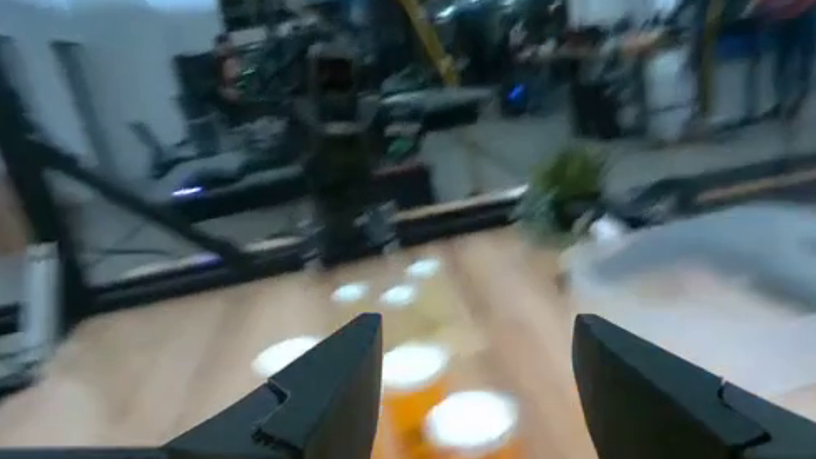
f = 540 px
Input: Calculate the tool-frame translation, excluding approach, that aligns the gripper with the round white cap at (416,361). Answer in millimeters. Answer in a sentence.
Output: In the end effector's frame, pointing the fingers straight at the round white cap at (416,361) calls for a shift of 24 mm to the left and 137 mm down.
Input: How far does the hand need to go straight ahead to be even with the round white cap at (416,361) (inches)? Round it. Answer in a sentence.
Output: Counting only the direction the gripper points, the round white cap at (416,361) is ahead of the jaw tips by 8 in.
